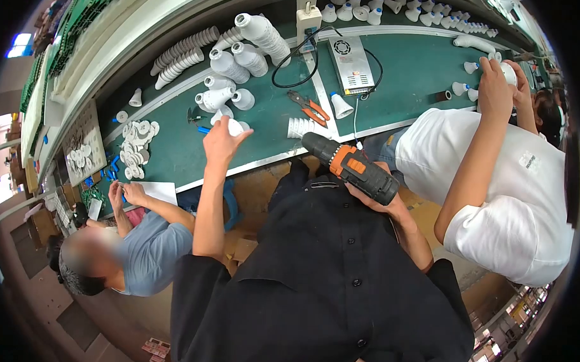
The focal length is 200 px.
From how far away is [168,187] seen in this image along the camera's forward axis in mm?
738

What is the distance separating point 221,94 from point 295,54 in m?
0.316

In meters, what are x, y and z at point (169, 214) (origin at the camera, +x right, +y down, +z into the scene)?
(-0.486, 0.137, 0.674)

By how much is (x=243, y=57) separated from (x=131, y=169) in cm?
77.1

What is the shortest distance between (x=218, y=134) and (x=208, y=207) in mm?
184

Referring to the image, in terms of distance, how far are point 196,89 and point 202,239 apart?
1.886 ft

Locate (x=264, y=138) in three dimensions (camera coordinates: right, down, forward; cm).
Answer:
(-8.9, -14.7, 66.1)

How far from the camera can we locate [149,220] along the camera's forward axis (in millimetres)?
705

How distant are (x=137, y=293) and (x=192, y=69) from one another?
0.887 metres

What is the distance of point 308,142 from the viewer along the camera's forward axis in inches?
13.20

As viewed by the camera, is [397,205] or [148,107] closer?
[397,205]

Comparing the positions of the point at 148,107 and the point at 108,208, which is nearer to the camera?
the point at 148,107

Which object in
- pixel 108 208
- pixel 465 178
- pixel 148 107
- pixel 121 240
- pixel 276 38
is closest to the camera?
pixel 465 178

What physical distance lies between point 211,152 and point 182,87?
439mm

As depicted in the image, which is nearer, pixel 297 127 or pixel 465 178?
pixel 465 178

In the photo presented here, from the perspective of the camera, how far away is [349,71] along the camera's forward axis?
0.562 m

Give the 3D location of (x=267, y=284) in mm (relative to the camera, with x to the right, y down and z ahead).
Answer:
(-27, 133, 225)

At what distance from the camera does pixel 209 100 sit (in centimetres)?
51.5

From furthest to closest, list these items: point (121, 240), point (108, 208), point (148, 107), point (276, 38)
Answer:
1. point (108, 208)
2. point (148, 107)
3. point (121, 240)
4. point (276, 38)

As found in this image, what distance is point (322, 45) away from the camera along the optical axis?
57.9 cm

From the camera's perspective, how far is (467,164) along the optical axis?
253mm

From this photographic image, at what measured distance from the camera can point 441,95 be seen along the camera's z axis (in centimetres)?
61.3

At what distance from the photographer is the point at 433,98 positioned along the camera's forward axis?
24.42 inches
